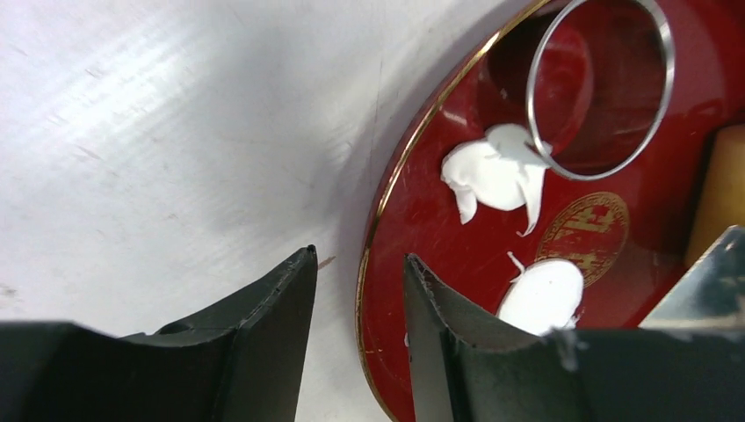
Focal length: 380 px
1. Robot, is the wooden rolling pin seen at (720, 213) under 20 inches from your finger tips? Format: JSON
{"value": true}
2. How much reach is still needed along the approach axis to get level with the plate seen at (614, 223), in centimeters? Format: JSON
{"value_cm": 6.4}
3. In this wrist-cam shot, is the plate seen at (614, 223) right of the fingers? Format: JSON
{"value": true}
